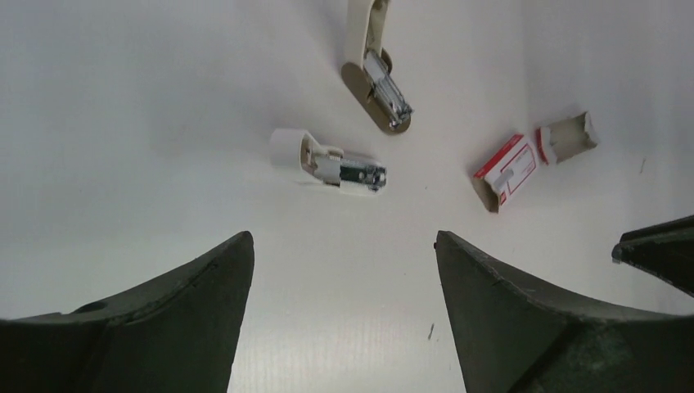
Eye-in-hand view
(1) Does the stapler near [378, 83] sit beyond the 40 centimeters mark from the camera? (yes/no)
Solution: No.
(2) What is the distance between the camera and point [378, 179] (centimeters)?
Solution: 25.2 centimeters.
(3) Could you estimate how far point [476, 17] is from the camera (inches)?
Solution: 12.3 inches.
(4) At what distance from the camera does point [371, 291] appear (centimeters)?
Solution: 25.9 centimeters.
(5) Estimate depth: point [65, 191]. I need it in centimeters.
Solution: 18.4 centimeters.
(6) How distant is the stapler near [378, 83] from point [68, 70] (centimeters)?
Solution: 18.0 centimeters.
